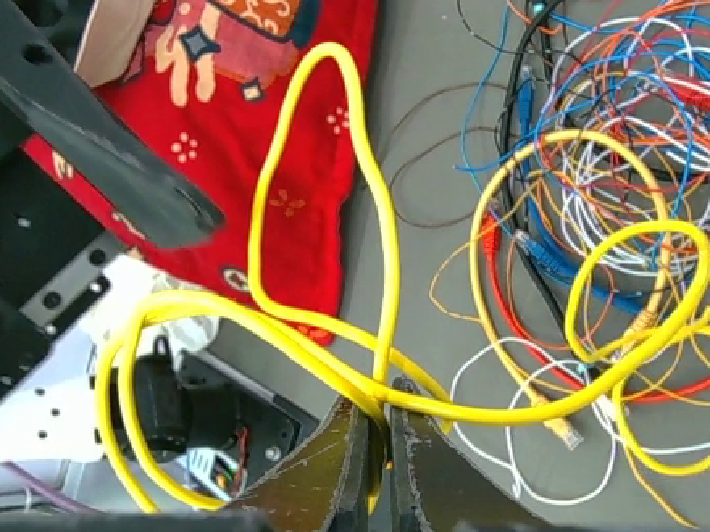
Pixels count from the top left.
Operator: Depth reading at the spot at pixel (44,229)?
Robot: 213 millimeters
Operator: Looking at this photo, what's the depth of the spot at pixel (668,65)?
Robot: 415 millimeters
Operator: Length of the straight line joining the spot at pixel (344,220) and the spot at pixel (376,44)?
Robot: 168 millimeters
